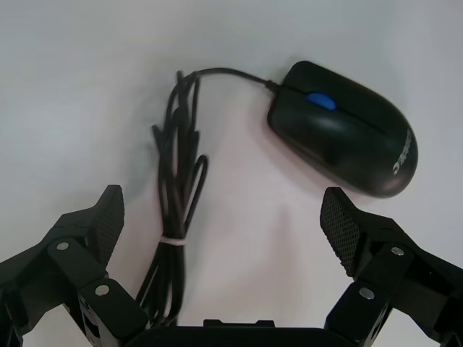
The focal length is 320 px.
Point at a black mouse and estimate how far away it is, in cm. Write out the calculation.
Position in the image: (338, 123)
Opposite edges: (279, 86), (413, 174)
Size in the image = √((413 − 279)² + (174 − 86)²) = 160 px
Actual size ≈ 10.1 cm
Depth = focal length × actual size ÷ size in the image = 320 × 10.1 ÷ 160 = 20.2 cm
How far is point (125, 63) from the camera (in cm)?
18.8
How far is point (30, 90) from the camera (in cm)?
17.4
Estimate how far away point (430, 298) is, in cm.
9.3
